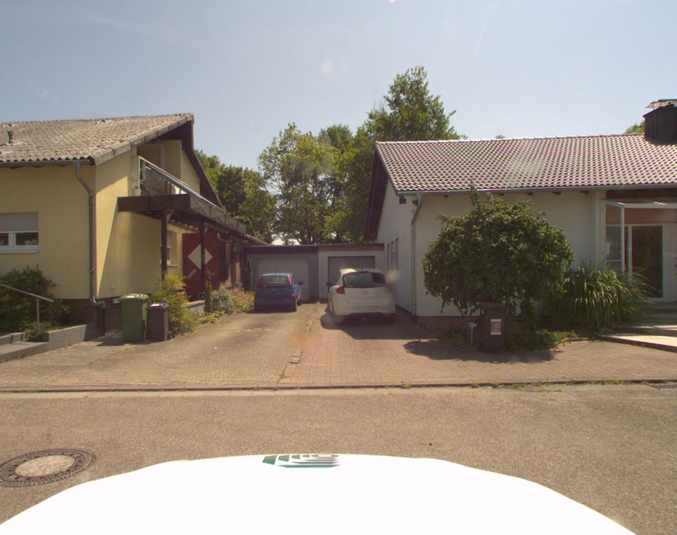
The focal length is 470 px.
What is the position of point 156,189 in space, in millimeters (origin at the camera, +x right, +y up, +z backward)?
(-5697, 2374, -14024)

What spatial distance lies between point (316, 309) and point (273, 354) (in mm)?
9238

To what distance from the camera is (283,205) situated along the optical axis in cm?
5467

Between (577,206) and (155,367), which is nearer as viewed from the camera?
(155,367)

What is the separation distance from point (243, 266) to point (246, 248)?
107 cm

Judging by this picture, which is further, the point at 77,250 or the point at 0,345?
the point at 77,250

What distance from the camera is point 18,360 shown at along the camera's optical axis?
782cm

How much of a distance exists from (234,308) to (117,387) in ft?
35.3

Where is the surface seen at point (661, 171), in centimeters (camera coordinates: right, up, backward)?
(859, 254, -1356)

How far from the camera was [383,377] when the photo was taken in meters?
7.01

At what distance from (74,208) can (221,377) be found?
6.73 metres

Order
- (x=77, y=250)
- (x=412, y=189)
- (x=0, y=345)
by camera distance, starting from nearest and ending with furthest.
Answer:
1. (x=0, y=345)
2. (x=77, y=250)
3. (x=412, y=189)

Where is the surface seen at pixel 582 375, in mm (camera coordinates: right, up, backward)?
(3504, -1563, -7156)

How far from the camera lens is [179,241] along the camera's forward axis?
16746 millimetres

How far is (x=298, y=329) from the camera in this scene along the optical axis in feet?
41.3

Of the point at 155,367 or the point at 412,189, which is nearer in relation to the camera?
the point at 155,367

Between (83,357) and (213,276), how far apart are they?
9.09 metres

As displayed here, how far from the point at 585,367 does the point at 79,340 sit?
9999 mm

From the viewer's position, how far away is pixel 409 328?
487 inches

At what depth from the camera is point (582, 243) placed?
13276mm

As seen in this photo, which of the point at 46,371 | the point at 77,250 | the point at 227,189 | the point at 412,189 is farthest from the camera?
the point at 227,189

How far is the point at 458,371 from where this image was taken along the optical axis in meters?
7.46

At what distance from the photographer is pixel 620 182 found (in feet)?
41.2
